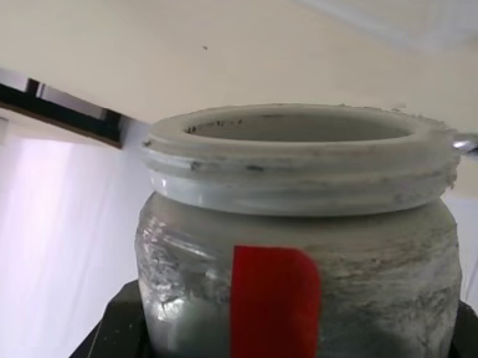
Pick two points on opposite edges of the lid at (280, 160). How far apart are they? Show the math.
Real size ≈ 3.9 cm
Edge pixels: (147, 160), (457, 160)
Size in the image = 457 − 147 = 310 px
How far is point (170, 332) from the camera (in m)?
0.064
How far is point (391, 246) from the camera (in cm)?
5.7
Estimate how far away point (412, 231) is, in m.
0.059
